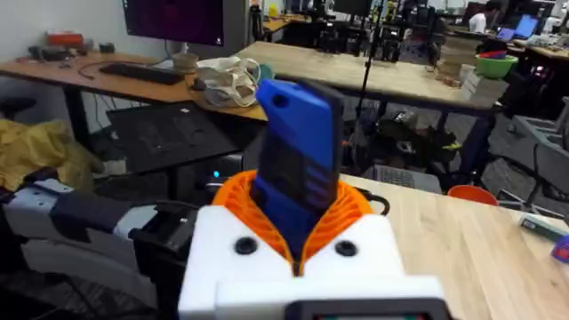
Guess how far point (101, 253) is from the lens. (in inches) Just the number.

14.8

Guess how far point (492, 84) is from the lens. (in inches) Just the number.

69.2

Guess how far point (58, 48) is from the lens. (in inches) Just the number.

70.6

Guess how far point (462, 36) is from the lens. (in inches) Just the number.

82.3

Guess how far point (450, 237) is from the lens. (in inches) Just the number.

28.9

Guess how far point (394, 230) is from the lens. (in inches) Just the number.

28.6

